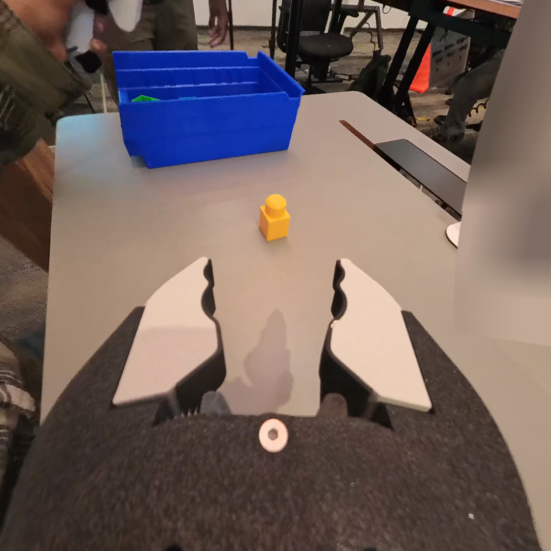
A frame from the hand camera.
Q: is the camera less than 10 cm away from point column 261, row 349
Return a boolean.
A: False
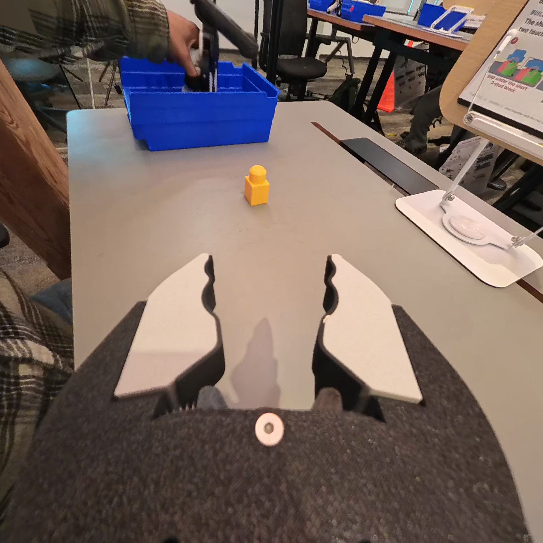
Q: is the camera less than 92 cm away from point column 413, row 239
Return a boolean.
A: True
